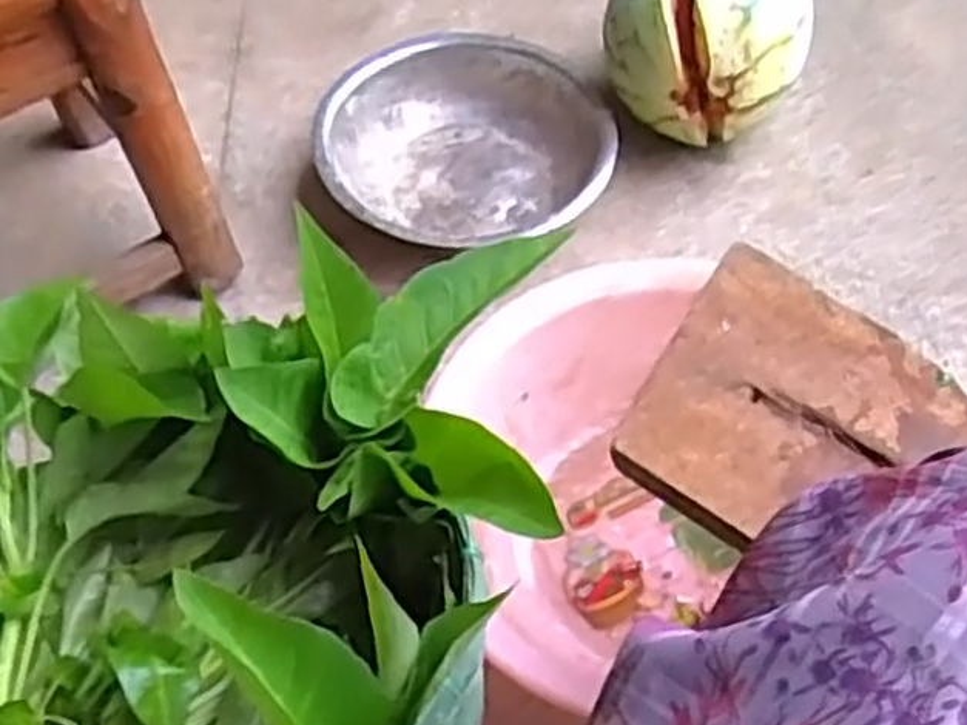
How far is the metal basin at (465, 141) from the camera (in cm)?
102.4
